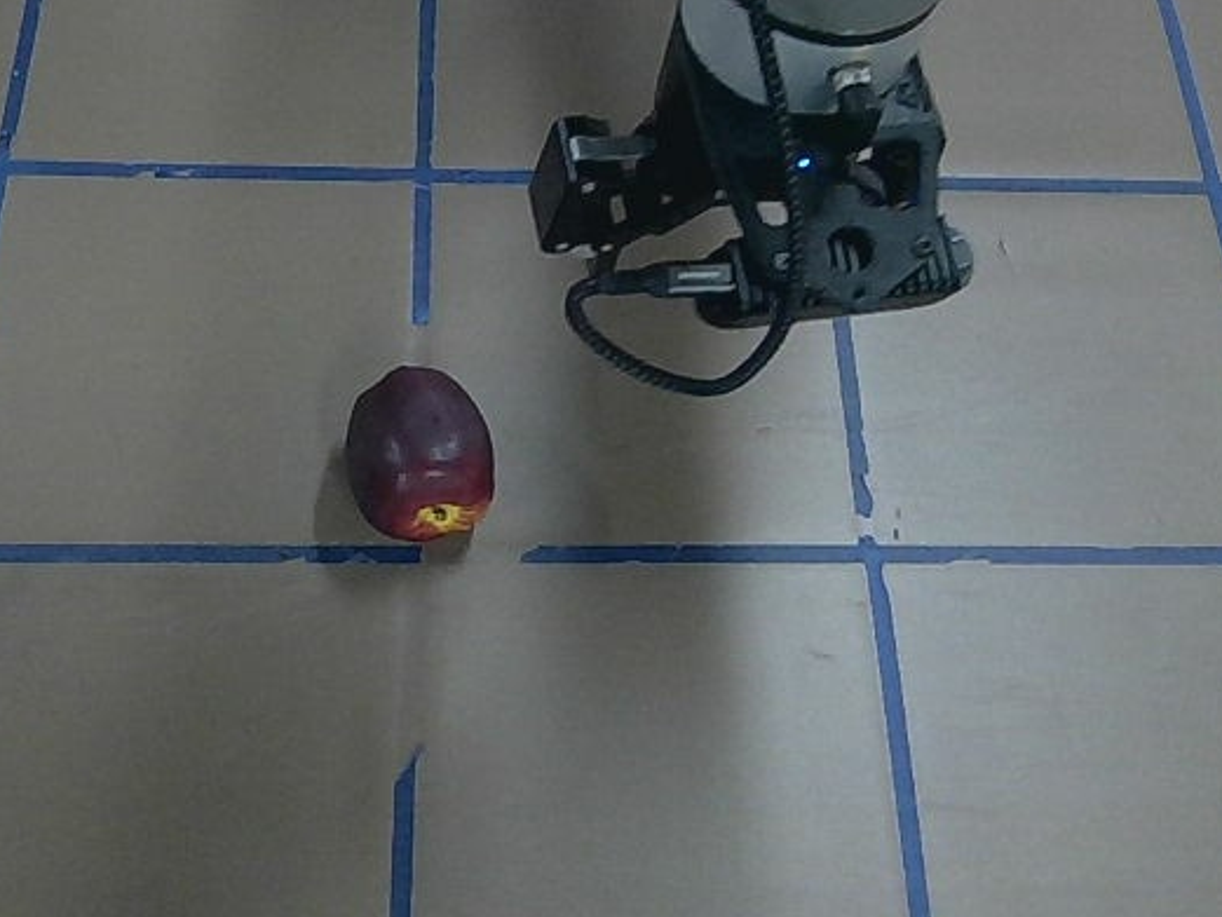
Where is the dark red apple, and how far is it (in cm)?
(418, 444), 80.5 cm
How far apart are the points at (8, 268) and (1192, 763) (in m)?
0.686
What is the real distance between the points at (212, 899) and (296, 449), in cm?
23.2
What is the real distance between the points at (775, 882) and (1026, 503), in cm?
24.9
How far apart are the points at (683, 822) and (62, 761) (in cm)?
30.4
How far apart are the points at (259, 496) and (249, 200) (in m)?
0.187
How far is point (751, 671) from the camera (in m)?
0.831
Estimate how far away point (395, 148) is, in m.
0.980
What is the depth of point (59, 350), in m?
0.903
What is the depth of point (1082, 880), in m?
0.787
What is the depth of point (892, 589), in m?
0.854
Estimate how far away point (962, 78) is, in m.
1.030
